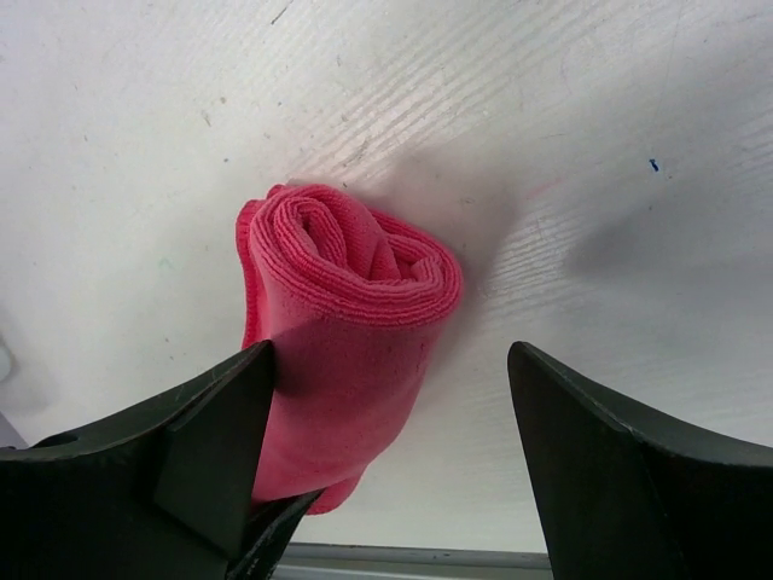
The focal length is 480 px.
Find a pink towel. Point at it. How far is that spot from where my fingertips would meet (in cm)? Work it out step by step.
Where the fingertips would meet: at (391, 354), depth ≈ 14.9 cm
Pink towel: at (353, 290), depth ≈ 13.4 cm
Forward = object depth - fingertip depth = 13.4 - 14.9 = -1.5 cm
Right of the fingertips ≈ -1.1 cm
Down from the fingertips ≈ -2.0 cm
Distance = √(forward² + right² + down²) = √((-1.5)² + (-1.1)² + (-2.0)²) = 2.7 cm
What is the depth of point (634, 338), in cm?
16.8
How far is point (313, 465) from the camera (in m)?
0.168
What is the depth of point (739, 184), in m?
0.132
